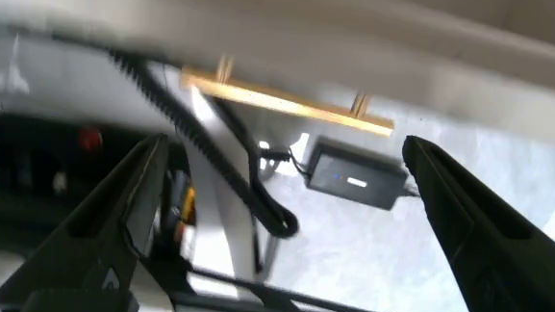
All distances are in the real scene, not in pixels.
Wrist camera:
As the crow flies, the spot at pixel (534, 198) to the spot at pixel (331, 233) is 41.6cm.
The real-world distance between the spot at pixel (322, 253) and the spot at pixel (271, 174) is approximately 21.6cm.
The direct distance between the spot at pixel (307, 188) and the spot at pixel (388, 273) works out to 27.6cm.
